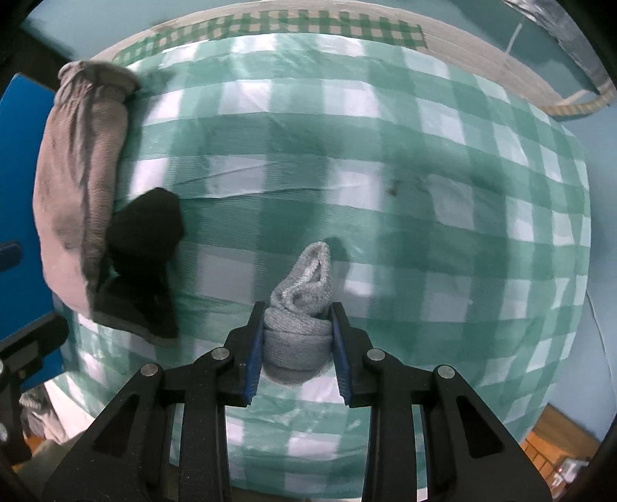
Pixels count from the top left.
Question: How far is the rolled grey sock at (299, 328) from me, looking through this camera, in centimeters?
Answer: 9.6 cm

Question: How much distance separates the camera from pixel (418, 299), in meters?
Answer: 0.125 m

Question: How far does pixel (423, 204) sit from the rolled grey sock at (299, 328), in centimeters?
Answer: 9.9 cm

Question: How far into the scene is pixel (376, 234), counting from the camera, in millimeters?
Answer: 127 mm

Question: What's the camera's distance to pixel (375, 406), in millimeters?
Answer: 56 mm

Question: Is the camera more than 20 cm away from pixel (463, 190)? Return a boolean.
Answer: false

